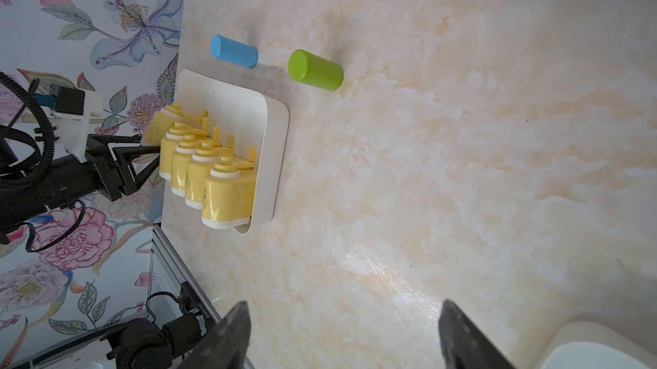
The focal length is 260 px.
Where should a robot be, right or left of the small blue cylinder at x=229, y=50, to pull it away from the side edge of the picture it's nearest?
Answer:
right
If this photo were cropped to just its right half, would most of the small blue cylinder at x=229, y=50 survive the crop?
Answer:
no
